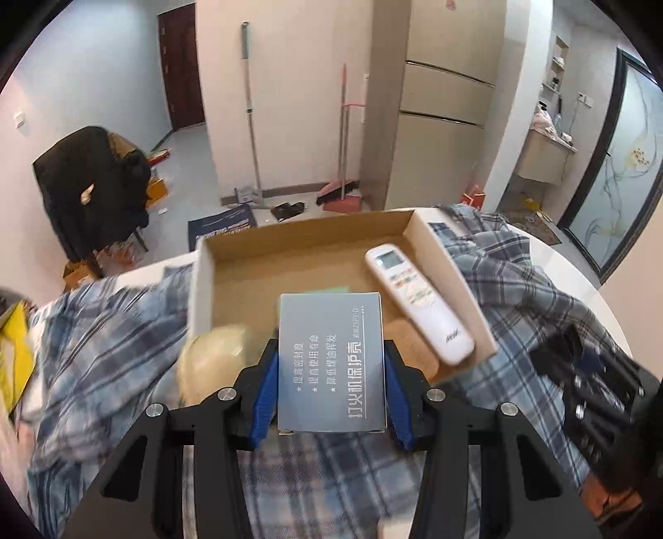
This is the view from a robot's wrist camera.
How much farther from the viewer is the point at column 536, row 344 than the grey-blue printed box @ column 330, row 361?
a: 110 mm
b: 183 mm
a

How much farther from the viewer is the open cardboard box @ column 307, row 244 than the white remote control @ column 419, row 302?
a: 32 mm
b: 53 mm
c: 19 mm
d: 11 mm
b

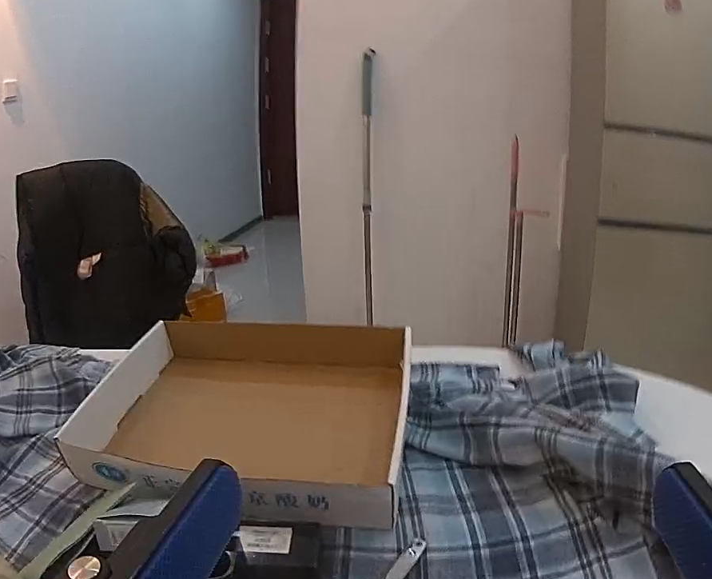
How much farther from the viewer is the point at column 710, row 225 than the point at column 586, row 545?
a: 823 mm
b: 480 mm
a

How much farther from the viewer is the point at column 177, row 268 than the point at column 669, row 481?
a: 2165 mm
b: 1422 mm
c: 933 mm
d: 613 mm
b

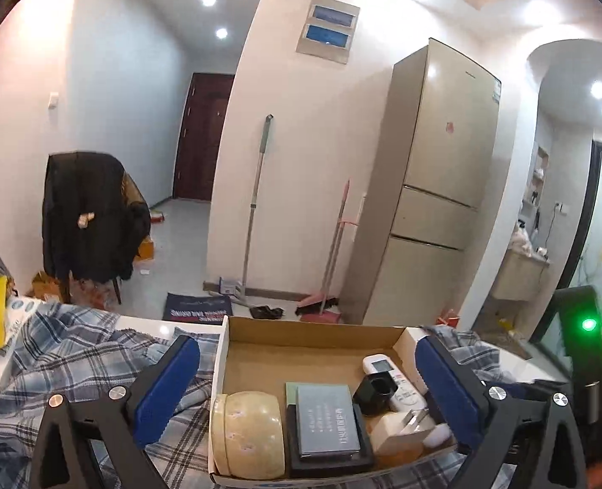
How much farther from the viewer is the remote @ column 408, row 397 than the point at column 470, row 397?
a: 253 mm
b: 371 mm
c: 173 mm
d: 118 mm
c

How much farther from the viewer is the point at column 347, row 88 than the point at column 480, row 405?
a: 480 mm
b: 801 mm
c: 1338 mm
c

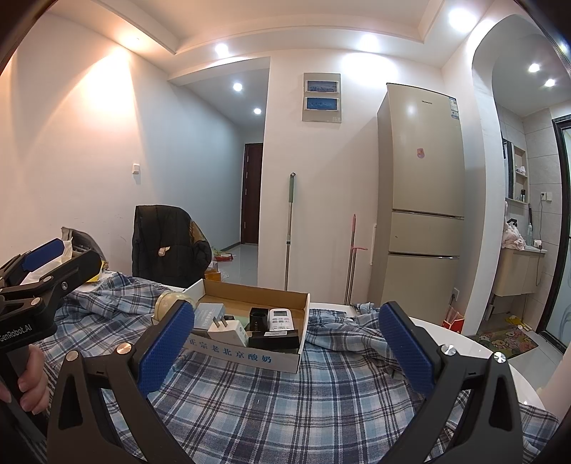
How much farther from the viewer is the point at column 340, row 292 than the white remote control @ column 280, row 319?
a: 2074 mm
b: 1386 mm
b

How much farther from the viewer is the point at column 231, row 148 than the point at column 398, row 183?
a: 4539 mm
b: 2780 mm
b

